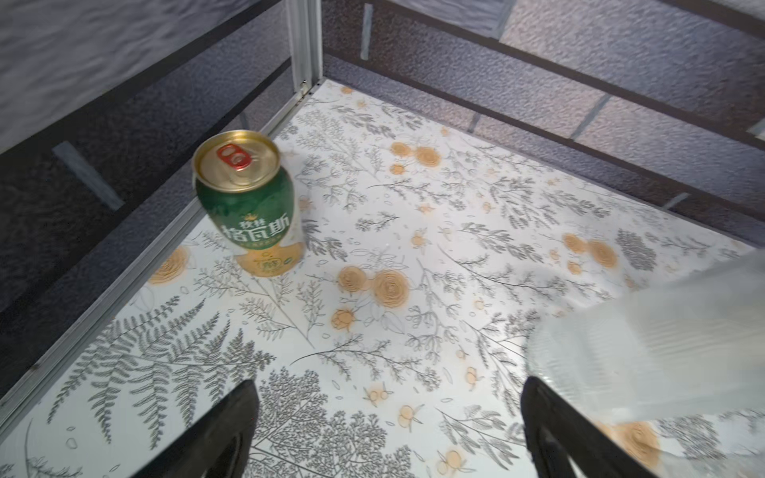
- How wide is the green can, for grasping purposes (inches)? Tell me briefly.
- About 2.3 inches across.
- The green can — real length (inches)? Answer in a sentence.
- I make the green can about 4.6 inches.
